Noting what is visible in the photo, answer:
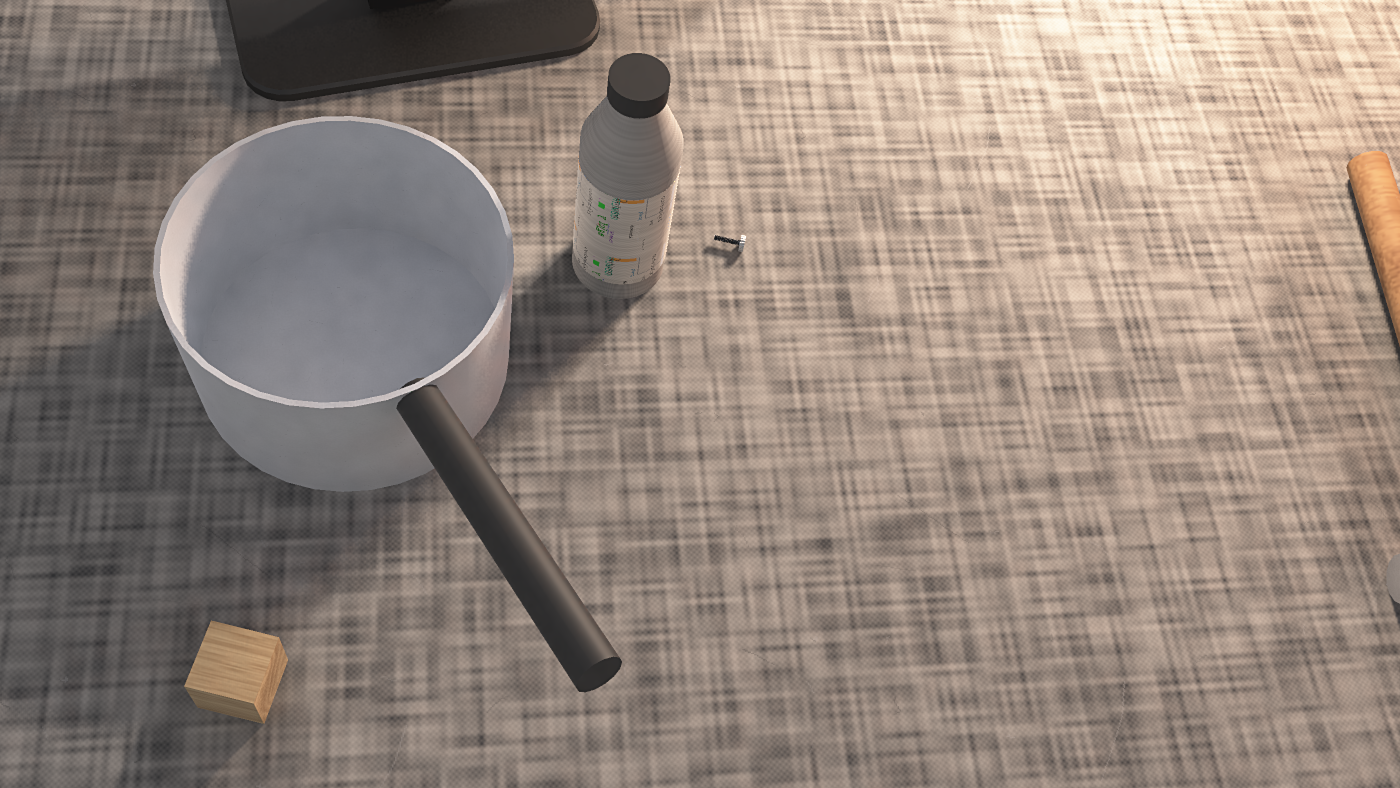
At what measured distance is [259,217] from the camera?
77.6 cm

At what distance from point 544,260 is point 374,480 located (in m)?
0.168

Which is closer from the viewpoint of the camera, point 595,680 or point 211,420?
point 595,680

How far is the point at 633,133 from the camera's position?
0.710 meters

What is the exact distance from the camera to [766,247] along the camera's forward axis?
33.44 inches

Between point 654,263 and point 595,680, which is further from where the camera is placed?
point 654,263

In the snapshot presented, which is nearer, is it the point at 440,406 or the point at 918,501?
the point at 440,406

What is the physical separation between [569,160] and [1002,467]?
31.0 cm

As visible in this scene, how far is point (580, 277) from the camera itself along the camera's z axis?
0.820 metres

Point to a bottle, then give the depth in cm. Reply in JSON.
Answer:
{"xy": [627, 181], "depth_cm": 72.6}

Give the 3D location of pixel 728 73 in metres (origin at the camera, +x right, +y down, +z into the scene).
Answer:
(0.018, -0.201, 0.911)

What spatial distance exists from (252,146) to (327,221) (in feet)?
0.273

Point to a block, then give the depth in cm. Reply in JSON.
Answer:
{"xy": [237, 672], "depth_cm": 66.1}

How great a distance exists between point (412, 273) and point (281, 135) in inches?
4.30

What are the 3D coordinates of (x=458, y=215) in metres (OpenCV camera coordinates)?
(-0.130, -0.096, 0.778)

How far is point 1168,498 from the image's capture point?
0.799 meters

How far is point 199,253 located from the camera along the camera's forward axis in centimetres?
74.5

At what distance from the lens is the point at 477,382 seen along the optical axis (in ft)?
2.359

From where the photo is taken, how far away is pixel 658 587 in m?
0.739
